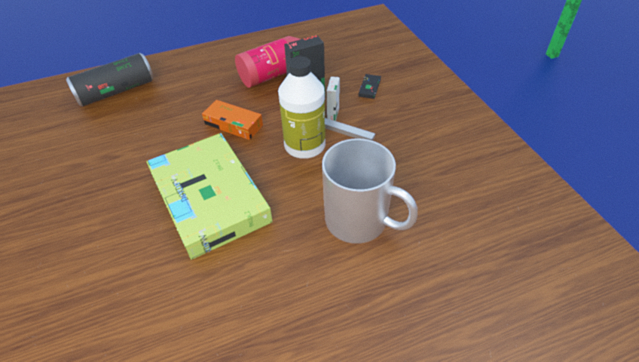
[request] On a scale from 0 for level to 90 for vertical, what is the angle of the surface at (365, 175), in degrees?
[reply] 89°
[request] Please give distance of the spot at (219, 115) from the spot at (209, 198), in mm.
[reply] 184 mm
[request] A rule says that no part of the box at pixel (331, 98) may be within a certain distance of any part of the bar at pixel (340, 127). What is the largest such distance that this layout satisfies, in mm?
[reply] 4 mm
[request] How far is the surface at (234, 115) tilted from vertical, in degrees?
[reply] 90°
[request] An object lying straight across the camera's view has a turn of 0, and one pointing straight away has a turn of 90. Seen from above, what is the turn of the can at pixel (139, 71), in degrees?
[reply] 34°
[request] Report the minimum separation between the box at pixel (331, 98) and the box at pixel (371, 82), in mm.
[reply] 45 mm
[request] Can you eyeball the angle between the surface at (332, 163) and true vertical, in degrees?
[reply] 0°
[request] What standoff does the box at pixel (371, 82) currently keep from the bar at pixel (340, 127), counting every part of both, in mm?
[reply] 85 mm
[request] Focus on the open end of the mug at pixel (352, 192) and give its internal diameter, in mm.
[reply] 82 mm
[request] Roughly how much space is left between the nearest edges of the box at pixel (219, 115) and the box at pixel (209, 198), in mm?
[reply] 32 mm
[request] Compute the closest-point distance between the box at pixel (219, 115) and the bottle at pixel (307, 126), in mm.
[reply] 51 mm
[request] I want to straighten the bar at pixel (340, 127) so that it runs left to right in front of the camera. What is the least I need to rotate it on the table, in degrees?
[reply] 27°
